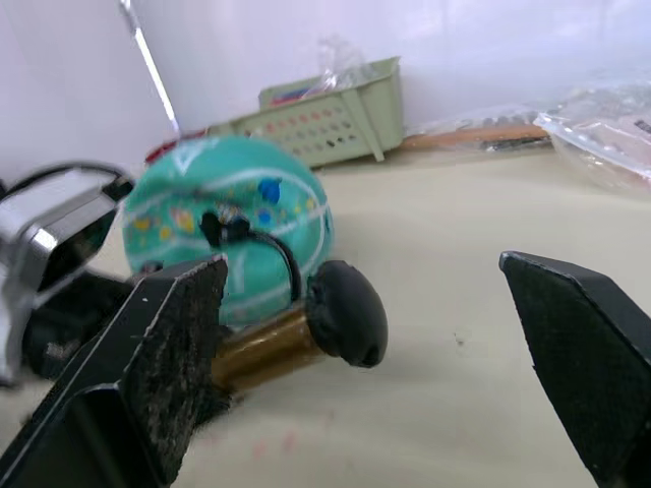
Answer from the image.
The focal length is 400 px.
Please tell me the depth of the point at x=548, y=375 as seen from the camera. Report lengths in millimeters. 82 millimeters
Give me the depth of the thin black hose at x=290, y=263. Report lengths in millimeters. 299 millimeters
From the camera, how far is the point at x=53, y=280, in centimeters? 18.4 centimeters
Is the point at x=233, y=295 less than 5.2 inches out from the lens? no
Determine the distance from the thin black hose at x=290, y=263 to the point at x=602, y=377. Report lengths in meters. 0.244 meters
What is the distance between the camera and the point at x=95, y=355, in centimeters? 5.9 centimeters
